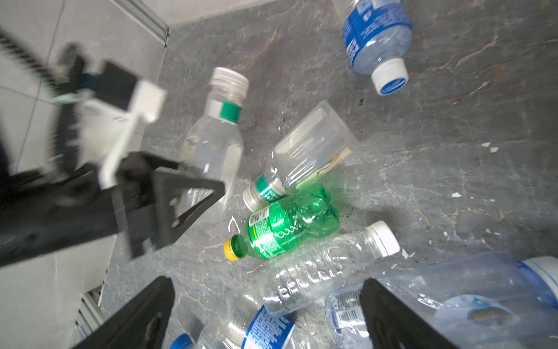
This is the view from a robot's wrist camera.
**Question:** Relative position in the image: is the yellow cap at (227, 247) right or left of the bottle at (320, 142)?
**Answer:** left

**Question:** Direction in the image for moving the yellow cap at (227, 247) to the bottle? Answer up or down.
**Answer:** up

